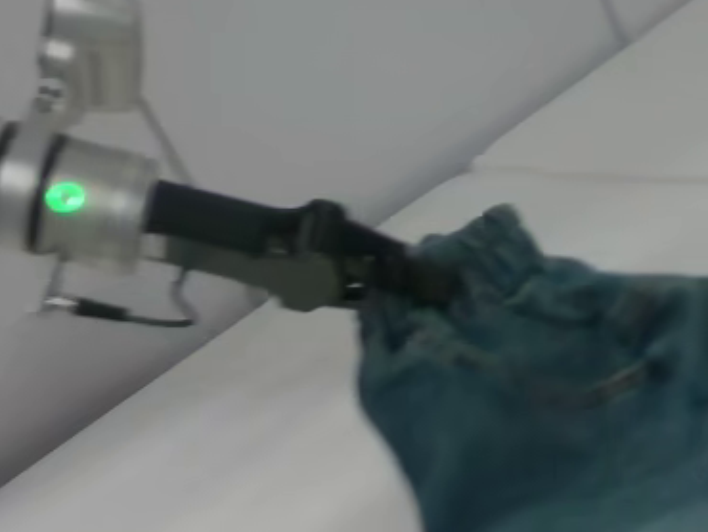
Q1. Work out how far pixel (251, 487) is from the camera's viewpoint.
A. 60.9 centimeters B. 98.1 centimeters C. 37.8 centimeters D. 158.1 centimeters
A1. A.

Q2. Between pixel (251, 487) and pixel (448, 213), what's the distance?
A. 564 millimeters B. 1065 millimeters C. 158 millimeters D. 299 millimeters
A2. D.

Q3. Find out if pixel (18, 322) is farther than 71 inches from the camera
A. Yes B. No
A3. B.

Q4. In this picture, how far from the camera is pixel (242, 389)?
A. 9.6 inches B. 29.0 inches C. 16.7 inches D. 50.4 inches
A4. B.

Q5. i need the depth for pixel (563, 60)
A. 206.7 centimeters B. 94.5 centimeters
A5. B.

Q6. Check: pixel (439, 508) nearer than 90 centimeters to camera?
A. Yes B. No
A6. A.

